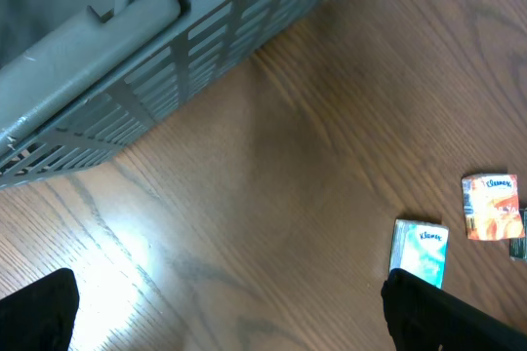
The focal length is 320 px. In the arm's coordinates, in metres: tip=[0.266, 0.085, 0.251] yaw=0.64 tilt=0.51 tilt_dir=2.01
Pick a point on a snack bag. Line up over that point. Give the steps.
Snack bag: at (491, 189)
Going straight down, the gripper lands at: (200, 216)
Gap right in the picture: about 0.327 m
Gap up in the picture: about 0.034 m
Picture right, in the arm's axes = (cos(yaw), sin(yaw)) = (cos(0.64), sin(0.64)) = (0.802, 0.597)
Picture up, in the arm's axes = (-sin(yaw), cos(yaw)) = (-0.597, 0.802)
Move = gap right * picture right + gap up * picture up = 0.327 * (0.802, 0.597) + 0.034 * (-0.597, 0.802) = (0.242, 0.222) m
Goal = tip + move = (0.266, 0.085) + (0.242, 0.222) = (0.508, 0.307) m
Length of the move = sqrt(0.242^2 + 0.222^2) = 0.328 m
Lined up to begin with (within 0.02 m)? 0.328 >= 0.02, so no
